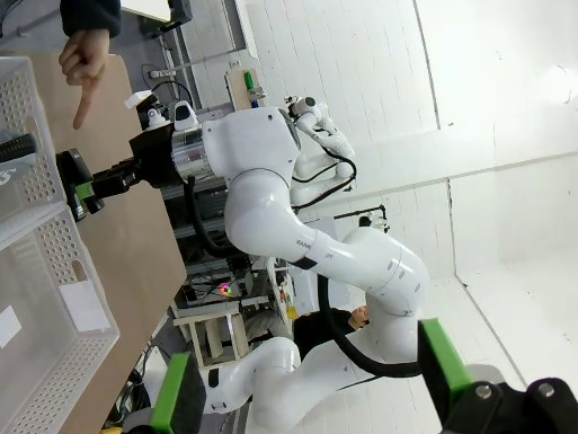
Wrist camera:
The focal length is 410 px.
Depth-wise, the spot at pixel [243, 201] or the spot at pixel [383, 135]: which comes first?
The spot at pixel [243, 201]
Compared with the spot at pixel [77, 357], is the spot at pixel [489, 3] closer to the camera?
No
Give me the range from the camera to the spot at pixel [224, 124]. Give it in m.
Around 0.567 m
I want to know how far the spot at pixel [123, 156] is from the camera. Give it in m.
Around 0.834 m
Determine whether the spot at pixel [538, 351] is located at a distance greater than 6 m from the camera.
No
Find the real distance, not the image one, between the spot at pixel [538, 351] and the spot at pixel [224, 124]. Give it in m.
Around 2.932 m
